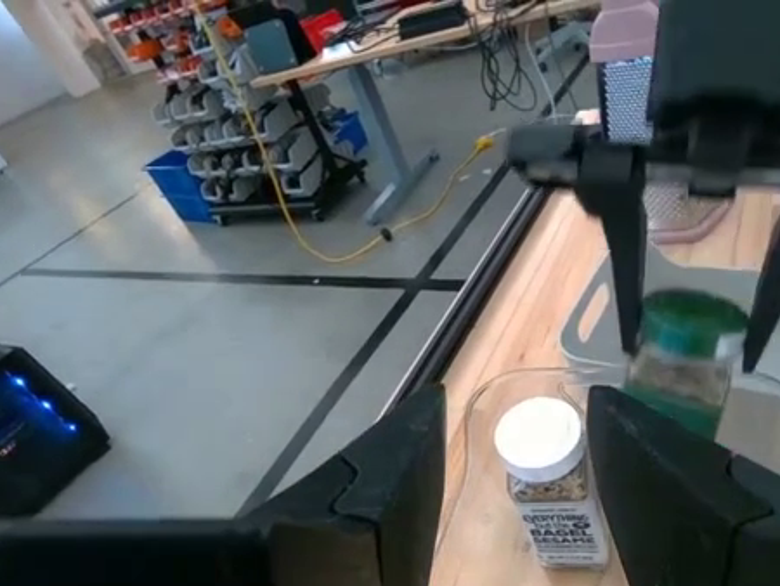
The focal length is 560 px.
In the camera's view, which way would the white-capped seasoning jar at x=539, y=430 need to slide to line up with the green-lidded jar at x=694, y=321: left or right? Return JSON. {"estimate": "right"}
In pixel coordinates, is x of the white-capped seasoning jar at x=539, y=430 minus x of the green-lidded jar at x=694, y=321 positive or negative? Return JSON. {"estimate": "negative"}
